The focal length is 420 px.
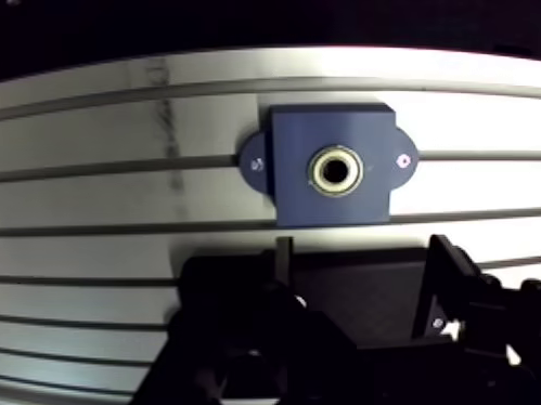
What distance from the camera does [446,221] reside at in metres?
0.300

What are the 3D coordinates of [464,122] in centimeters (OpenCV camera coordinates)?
(13.4, -5.6, 26.4)

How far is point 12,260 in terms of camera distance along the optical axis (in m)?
0.317

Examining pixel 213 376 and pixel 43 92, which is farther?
pixel 43 92

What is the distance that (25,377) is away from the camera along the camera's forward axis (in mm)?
389

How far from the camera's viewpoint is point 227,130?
0.269 m

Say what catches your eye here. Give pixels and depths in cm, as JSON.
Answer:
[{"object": "metal bearing", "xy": [336, 168], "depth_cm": 25.5}, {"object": "blue housing", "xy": [298, 199], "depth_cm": 26.3}]

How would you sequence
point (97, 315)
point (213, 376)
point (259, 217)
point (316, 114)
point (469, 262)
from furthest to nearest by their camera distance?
1. point (97, 315)
2. point (259, 217)
3. point (316, 114)
4. point (469, 262)
5. point (213, 376)

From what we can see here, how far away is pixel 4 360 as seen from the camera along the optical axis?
1.243 feet

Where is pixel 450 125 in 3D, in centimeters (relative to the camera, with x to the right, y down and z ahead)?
(12.4, -5.4, 26.5)

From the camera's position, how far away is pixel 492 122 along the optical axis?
0.263 m

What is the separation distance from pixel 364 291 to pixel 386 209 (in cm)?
8.5

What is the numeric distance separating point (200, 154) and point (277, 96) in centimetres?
6.4

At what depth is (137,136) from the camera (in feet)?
0.885

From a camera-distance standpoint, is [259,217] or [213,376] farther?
[259,217]

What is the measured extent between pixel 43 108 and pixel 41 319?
21.0cm

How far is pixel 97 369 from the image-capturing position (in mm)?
376

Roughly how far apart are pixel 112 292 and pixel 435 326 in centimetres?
27.8
